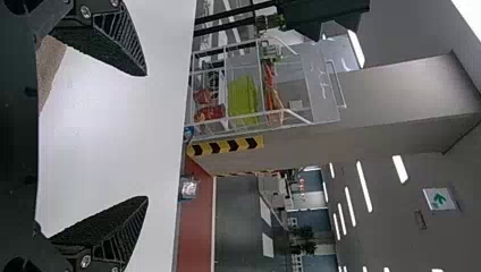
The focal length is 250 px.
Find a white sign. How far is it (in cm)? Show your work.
Pixel: (439, 200)
Edge pixels: (440, 188), (440, 210)
Span in the image = 210 − 188 = 22 px
Actual span ≈ 23.0 cm
Depth = focal length × actual span ÷ span in the image = 250 × 23.0 ÷ 22 = 261.4 cm
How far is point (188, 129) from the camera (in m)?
1.849
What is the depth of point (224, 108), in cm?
194.1
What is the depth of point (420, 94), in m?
2.224
